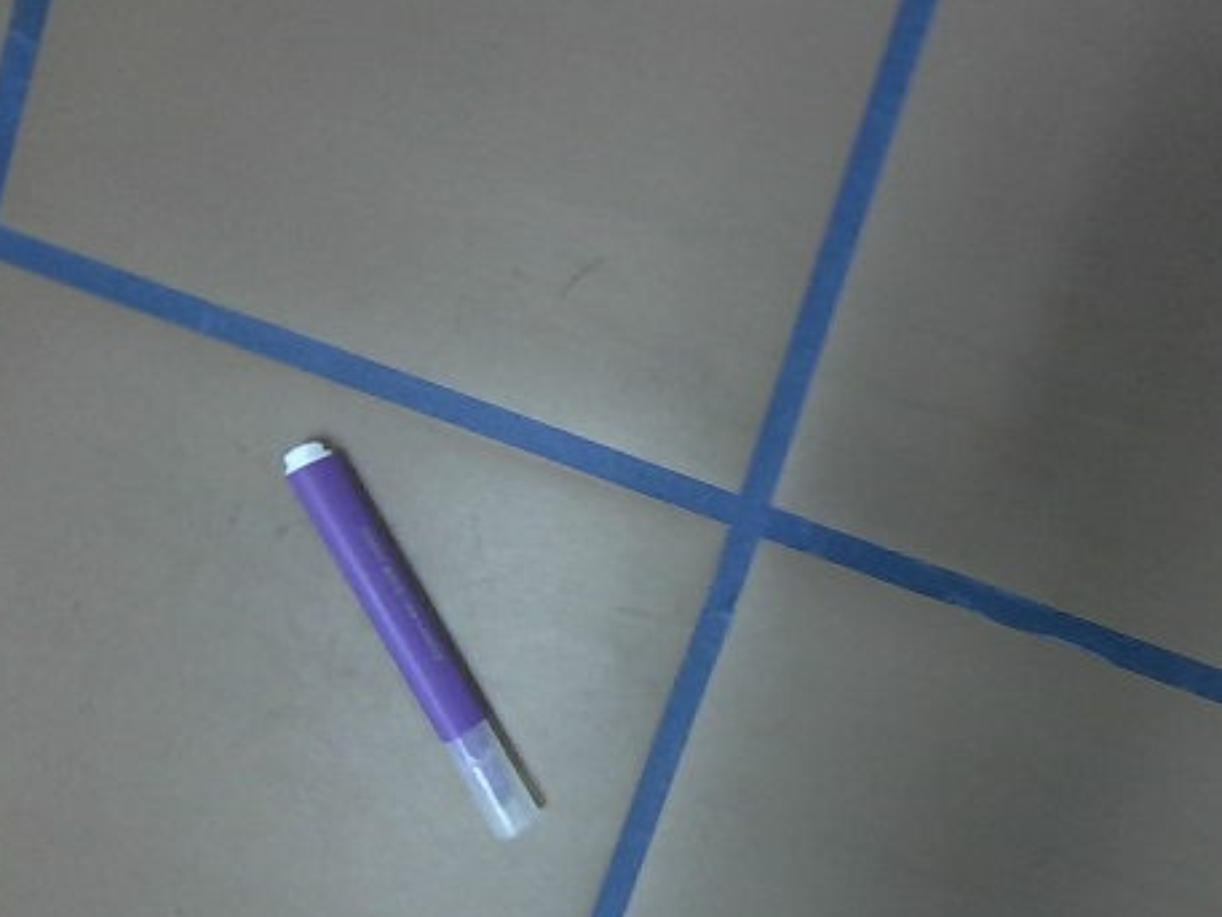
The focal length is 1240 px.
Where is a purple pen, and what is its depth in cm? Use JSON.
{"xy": [332, 495], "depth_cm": 36.9}
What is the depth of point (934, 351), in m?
0.371
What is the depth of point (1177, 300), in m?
0.369
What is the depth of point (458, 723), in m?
0.380
